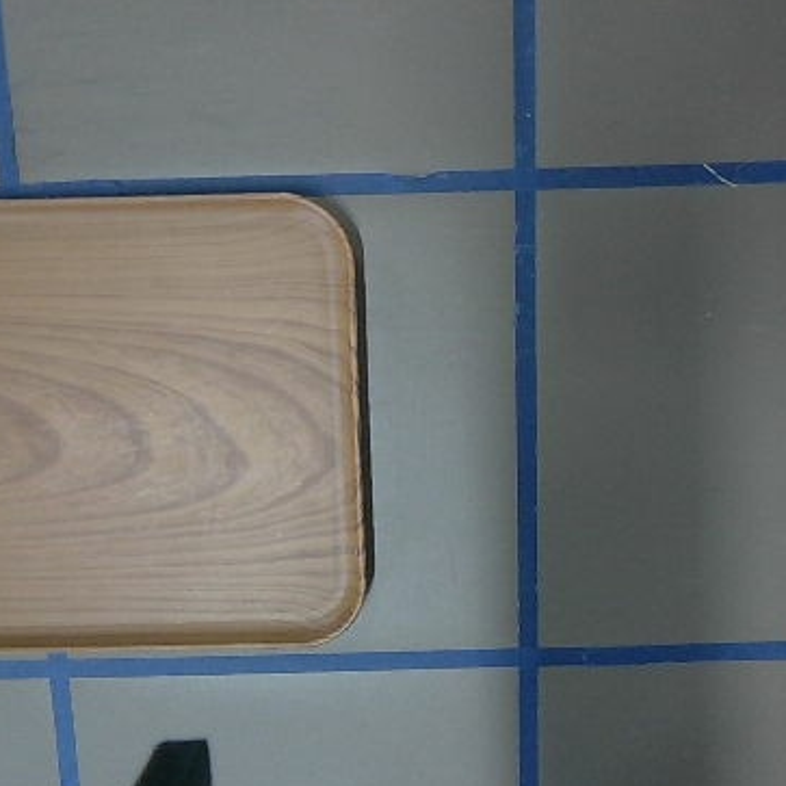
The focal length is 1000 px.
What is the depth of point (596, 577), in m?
0.507
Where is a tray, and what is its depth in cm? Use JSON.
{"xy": [40, 421], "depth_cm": 49.2}
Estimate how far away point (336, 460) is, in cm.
49.6
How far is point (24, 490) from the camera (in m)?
0.499
